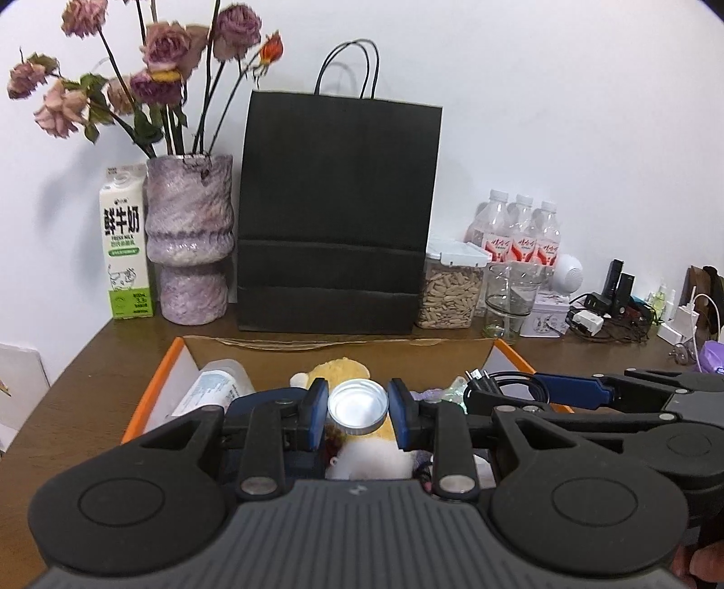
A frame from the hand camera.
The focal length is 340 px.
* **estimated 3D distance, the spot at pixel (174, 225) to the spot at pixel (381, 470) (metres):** 0.370
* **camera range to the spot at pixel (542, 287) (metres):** 0.582
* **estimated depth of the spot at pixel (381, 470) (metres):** 0.191
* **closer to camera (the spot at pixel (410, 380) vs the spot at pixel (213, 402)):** spot at pixel (213, 402)
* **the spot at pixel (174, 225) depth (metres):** 0.377
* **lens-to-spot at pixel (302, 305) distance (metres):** 0.459
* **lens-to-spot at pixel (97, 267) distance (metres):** 0.490
